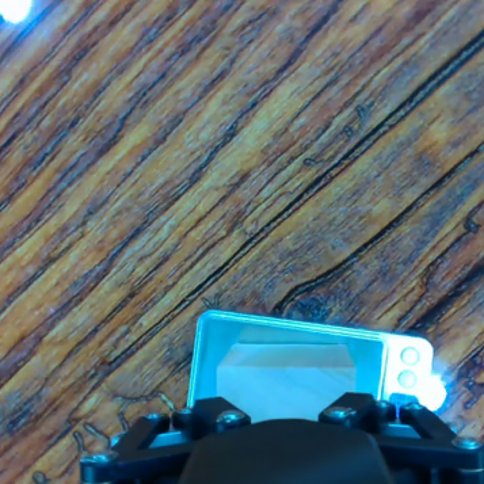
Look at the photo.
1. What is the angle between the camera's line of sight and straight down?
~7°
